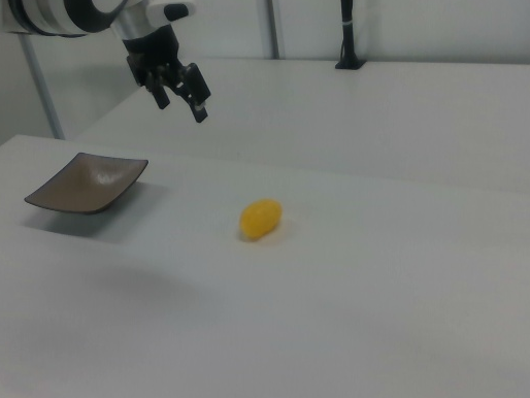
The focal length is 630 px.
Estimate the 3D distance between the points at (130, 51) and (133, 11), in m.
0.073
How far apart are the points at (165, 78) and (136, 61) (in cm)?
5.2
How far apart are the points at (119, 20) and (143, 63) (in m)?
0.078
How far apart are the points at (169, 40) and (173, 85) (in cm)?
6.9
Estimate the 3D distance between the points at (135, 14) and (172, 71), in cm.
10.8
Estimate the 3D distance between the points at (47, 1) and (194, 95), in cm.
25.6
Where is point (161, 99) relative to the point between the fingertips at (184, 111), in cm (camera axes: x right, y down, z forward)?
-3.8, -2.2, 1.6
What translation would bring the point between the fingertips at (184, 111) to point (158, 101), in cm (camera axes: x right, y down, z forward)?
-4.3, -1.9, 1.2
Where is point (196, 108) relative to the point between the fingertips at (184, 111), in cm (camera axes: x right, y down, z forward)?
2.2, 0.2, -5.4
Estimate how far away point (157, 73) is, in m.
0.958
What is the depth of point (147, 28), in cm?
86.6
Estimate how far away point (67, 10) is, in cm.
74.8
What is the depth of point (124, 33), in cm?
87.2
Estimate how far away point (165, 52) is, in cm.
90.6
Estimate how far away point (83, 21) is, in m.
0.760
